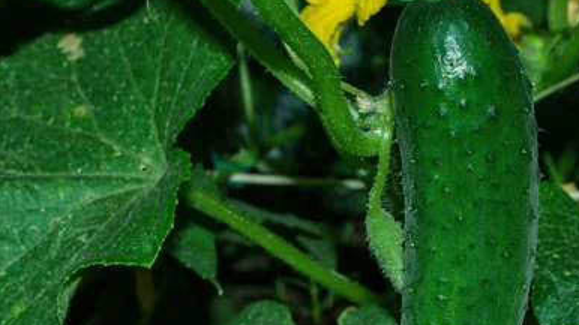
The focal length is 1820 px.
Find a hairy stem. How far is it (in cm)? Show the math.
Position in the image: (275, 244)
Edge pixels: (182, 187), (377, 303)
Size in the image = √((377 - 182)² + (303 - 187)²) = 227 px
True size ≈ 7.6 cm
Distance = focal length × true size / size in the image = 1820 × 7.6 / 227 = 60.9 cm
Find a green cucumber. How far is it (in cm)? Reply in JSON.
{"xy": [462, 201], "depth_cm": 49.6}
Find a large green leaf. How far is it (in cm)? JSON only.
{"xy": [36, 175], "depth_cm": 60.7}
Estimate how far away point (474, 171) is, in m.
0.494
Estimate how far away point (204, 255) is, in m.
0.629
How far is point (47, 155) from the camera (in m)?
0.619
